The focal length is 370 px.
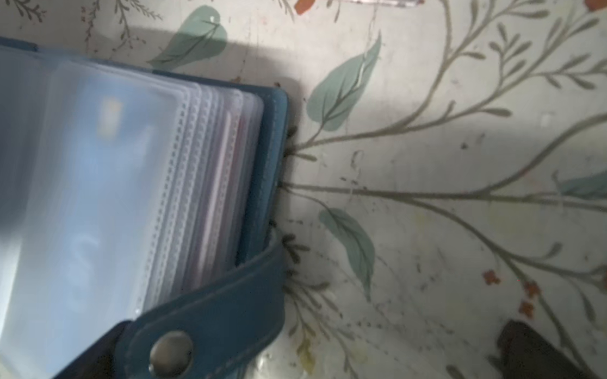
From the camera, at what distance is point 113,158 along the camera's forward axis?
0.110m

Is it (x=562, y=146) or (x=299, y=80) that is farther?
(x=299, y=80)

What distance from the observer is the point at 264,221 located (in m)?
0.116

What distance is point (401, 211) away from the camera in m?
0.109

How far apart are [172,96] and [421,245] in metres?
0.080

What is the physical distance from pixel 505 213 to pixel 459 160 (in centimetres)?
1.7

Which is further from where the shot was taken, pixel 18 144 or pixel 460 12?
pixel 18 144

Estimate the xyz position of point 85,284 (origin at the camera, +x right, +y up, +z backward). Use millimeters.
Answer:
(-63, -25, -115)

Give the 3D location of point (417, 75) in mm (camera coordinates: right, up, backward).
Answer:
(34, 32, -105)

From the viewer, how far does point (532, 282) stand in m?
0.098

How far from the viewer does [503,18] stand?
96 millimetres

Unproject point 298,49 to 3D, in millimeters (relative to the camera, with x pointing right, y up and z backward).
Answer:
(-2, 44, -118)

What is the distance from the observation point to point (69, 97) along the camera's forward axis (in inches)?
4.77

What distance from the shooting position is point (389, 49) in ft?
0.353

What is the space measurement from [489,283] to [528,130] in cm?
4.1

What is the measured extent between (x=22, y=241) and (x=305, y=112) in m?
0.103

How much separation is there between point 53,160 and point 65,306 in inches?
1.69

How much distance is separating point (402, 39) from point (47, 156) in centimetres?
12.1

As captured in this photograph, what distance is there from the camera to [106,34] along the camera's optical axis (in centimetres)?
14.6

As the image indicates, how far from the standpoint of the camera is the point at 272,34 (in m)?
0.121

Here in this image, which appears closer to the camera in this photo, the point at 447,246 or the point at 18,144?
the point at 447,246
